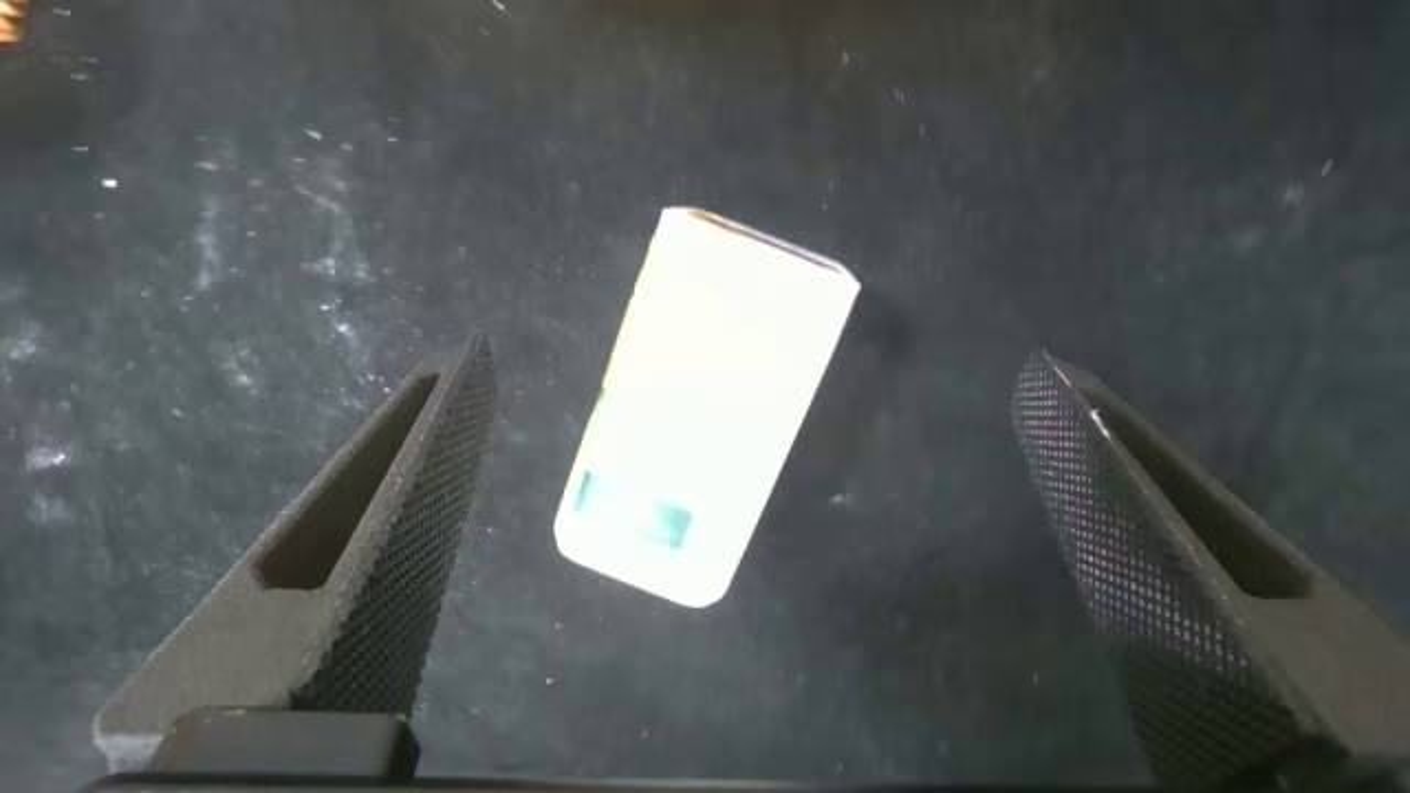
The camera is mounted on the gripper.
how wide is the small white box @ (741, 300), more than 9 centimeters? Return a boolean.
false

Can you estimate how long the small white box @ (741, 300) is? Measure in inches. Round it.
3 inches end to end.

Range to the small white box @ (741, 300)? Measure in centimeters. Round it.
About 14 centimeters from the camera.

